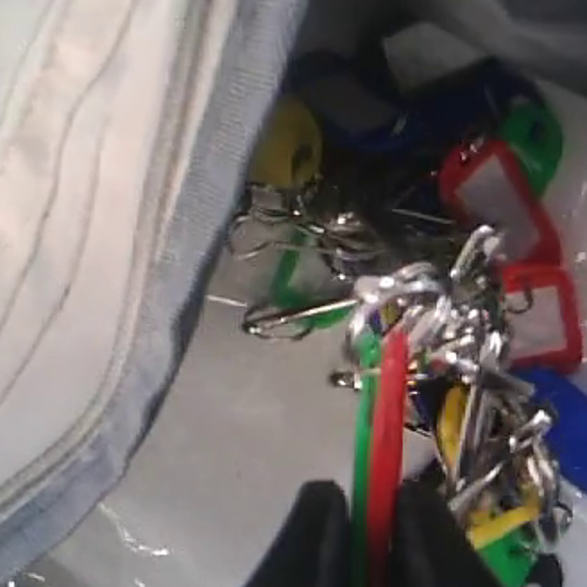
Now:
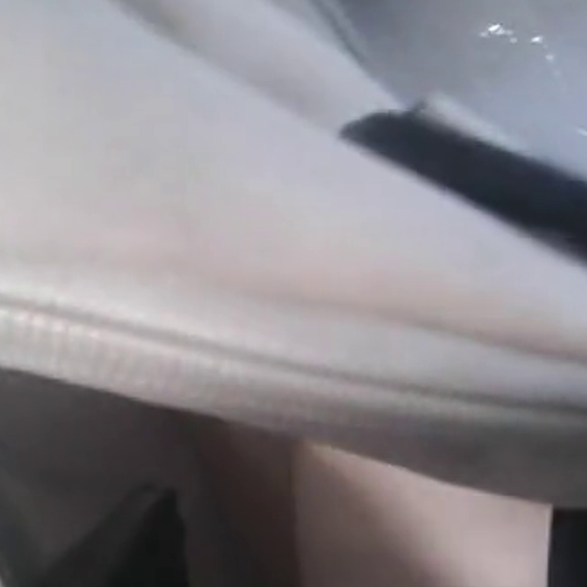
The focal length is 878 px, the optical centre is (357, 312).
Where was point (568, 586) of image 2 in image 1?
on the gripper
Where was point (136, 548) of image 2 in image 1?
on the gripper
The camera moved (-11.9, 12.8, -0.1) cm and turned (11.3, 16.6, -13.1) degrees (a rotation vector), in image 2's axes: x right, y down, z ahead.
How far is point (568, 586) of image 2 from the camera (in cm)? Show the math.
In image 1: it moves with the camera, so can't triangulate
Depth by eye ~ 12.2 cm
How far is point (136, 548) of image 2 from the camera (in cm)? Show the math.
In image 1: it moves with the camera, so can't triangulate
Depth by eye ~ 10.4 cm
